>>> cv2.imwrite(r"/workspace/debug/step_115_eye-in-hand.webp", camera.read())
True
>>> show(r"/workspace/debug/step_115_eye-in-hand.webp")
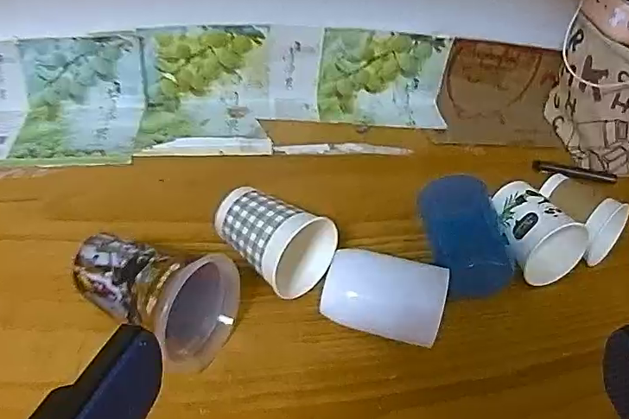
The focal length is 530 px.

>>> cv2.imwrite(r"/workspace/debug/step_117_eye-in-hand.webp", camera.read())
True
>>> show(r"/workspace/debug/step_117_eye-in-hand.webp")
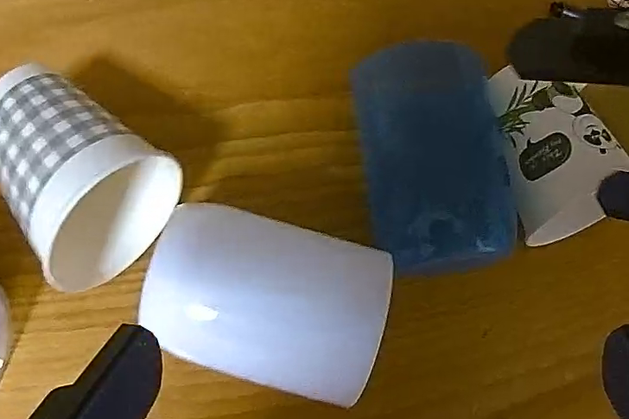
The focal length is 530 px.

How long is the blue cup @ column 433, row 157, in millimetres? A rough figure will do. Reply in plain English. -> 108 mm, roughly.
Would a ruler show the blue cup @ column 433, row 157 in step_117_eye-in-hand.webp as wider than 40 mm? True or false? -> true
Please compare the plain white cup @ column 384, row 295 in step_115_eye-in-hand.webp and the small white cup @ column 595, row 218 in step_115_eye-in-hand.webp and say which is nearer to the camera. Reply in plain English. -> That's the plain white cup.
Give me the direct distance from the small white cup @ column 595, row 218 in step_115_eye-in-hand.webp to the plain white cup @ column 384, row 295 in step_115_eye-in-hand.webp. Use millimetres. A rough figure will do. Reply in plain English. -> Somewhere around 227 mm.
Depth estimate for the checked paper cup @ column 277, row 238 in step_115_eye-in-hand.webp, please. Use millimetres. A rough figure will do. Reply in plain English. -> The checked paper cup @ column 277, row 238 in step_115_eye-in-hand.webp sits about 384 mm away.
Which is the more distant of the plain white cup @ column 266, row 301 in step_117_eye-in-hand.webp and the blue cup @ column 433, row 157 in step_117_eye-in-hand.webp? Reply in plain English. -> The more distant is the blue cup.
